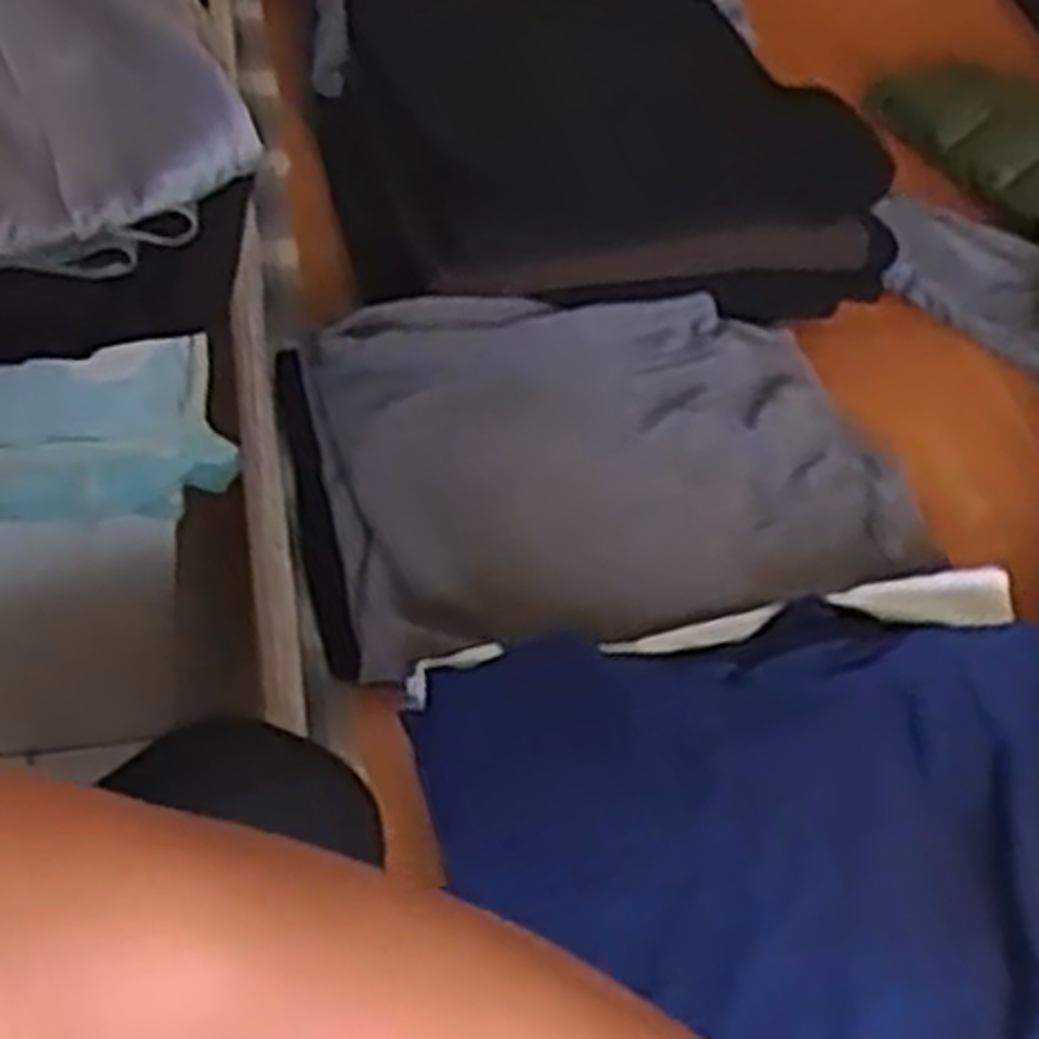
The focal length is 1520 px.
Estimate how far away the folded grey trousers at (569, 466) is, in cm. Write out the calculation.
Endpoints: (310, 592), (905, 482)
Real size ≈ 37.3 cm
Size in the image = √((905 − 310)² + (592 − 482)²) = 605 px
Depth = focal length × real size ÷ size in the image = 1520 × 37.3 ÷ 605 = 93.7 cm
